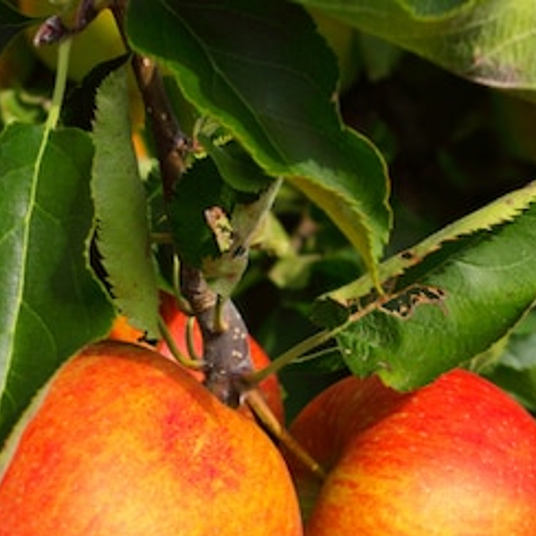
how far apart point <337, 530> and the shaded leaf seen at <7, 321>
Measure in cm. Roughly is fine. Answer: 9
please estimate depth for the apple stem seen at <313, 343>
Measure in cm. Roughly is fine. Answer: 50
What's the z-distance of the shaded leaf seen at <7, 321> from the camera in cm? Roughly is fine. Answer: 45
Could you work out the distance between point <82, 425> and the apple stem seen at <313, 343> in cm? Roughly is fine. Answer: 6
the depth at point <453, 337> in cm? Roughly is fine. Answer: 49
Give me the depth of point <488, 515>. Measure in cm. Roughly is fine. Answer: 50
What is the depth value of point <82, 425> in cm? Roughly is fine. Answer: 47
